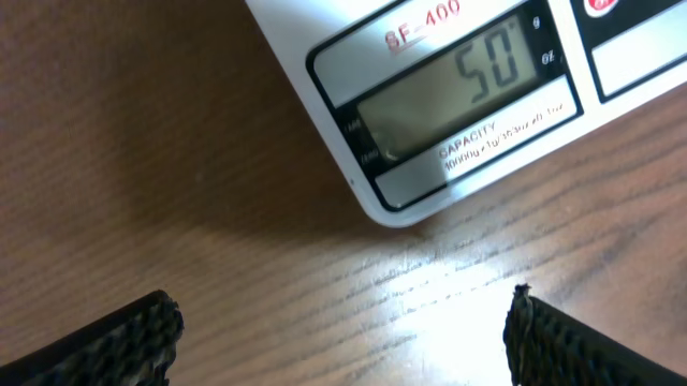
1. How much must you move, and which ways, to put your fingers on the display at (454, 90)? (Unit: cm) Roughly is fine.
Right by 3 cm; up by 5 cm; forward by 3 cm
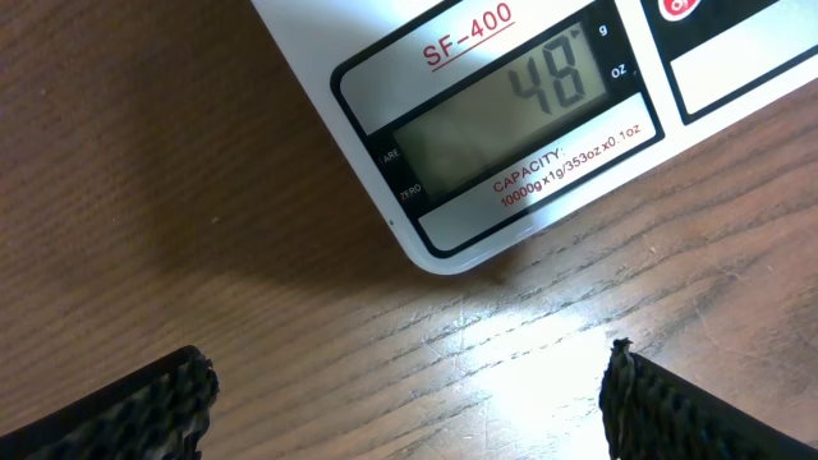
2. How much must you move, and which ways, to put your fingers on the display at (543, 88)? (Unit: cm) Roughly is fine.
Right by 3 cm; up by 6 cm; forward by 4 cm
